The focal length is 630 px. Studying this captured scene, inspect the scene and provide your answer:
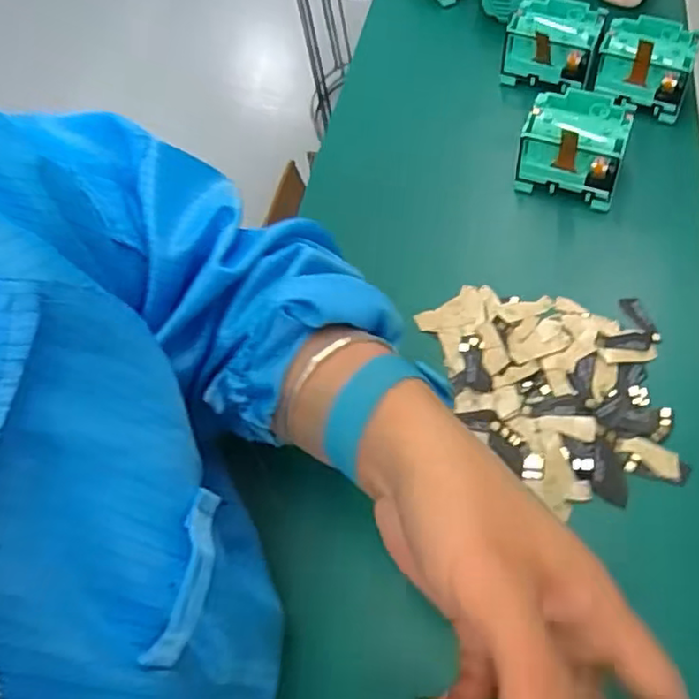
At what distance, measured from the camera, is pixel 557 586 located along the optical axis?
8.02 inches

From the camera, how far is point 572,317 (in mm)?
387

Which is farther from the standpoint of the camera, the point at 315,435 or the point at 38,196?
the point at 315,435

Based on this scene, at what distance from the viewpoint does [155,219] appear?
31.6 cm

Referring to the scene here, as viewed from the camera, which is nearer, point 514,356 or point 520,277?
point 514,356

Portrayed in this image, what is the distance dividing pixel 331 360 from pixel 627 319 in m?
0.21

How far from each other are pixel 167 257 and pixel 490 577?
20.1 cm

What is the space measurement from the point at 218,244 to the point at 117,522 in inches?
5.18

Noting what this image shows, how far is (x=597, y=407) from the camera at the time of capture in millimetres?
357

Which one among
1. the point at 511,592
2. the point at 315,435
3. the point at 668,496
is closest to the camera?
the point at 511,592

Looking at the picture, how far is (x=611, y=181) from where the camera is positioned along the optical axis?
1.322ft

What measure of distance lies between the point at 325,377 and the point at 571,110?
0.29 meters

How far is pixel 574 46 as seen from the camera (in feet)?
1.49

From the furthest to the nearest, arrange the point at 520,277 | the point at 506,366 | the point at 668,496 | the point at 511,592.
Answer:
the point at 520,277
the point at 506,366
the point at 668,496
the point at 511,592

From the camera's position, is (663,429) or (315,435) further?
(663,429)

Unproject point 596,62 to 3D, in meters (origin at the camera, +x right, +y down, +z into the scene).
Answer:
(0.200, -0.231, 0.451)

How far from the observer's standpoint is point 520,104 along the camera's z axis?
0.49 m

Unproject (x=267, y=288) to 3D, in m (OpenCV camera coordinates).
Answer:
(-0.035, -0.032, 0.319)

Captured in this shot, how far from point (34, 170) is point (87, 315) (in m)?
0.06

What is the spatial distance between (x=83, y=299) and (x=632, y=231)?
1.168 feet

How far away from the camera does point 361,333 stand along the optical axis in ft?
0.95

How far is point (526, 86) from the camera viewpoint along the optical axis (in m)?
0.48

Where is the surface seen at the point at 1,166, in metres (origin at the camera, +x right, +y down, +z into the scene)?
(-0.108, -0.062, 0.229)
